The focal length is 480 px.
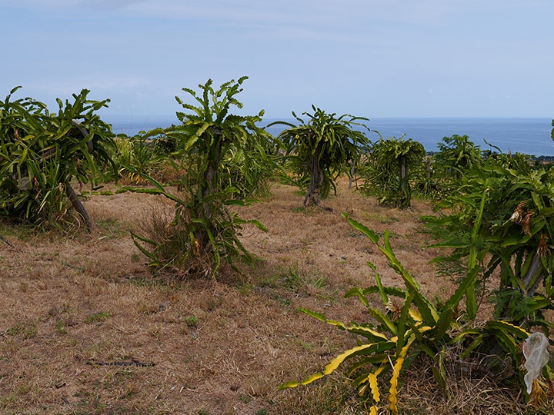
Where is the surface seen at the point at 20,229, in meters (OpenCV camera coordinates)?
(-3.47, 0.30, 6.57)

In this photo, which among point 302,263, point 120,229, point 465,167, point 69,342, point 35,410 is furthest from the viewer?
point 465,167

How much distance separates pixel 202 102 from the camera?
478 cm

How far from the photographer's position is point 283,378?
10.7 feet

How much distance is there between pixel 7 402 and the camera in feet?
9.60

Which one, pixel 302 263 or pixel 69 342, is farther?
pixel 302 263

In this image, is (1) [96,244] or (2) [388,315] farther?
(1) [96,244]

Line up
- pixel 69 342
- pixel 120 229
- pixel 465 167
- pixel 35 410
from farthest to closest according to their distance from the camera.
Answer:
pixel 465 167
pixel 120 229
pixel 69 342
pixel 35 410

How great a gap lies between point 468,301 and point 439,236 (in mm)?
698

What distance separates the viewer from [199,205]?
16.3 feet

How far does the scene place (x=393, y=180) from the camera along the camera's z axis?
34.2 ft

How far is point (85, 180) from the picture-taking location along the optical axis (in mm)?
6790

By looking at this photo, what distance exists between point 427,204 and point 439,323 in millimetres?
8375

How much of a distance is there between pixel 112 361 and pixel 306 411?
4.90 feet

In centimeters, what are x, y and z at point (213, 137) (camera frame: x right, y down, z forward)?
(-62, -69, 472)

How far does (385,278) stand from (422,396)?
2968 millimetres

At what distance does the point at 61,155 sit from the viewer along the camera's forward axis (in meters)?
6.53

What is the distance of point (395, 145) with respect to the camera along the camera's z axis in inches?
413

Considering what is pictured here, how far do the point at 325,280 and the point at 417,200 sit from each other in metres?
6.65

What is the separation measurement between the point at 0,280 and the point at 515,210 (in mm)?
4741

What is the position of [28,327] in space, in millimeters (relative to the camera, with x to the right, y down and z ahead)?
(-2009, 969, 3934)

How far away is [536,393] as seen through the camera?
271 cm

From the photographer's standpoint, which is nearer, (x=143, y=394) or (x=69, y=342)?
(x=143, y=394)
